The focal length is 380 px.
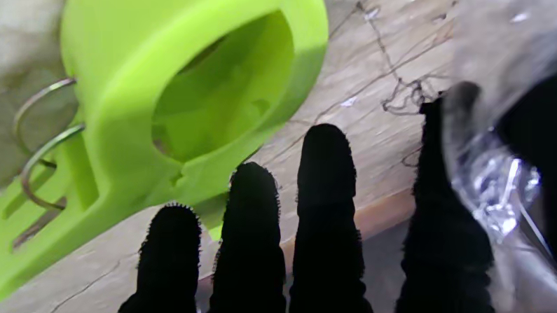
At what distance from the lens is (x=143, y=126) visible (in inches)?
3.39

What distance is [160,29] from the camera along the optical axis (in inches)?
2.70

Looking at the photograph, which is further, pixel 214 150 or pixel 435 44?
pixel 435 44

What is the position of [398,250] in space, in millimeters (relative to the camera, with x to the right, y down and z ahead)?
(146, 114, 451)

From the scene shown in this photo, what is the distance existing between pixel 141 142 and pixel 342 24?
80 mm

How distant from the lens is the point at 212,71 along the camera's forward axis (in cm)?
10.9

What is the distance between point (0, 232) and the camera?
13.2 cm

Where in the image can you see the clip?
(174, 78)

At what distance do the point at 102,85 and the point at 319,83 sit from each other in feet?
0.34

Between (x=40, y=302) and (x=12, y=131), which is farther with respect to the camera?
(x=40, y=302)

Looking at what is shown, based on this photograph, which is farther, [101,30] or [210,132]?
[210,132]

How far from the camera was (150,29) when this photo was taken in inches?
2.72

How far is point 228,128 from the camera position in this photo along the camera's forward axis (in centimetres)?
11.3

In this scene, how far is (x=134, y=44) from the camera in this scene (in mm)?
70

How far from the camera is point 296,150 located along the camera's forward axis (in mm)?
222

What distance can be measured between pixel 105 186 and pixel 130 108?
2.9cm

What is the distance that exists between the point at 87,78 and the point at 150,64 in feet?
0.05

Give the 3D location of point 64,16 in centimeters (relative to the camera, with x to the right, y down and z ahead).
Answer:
(-4.5, -3.0, 8.6)
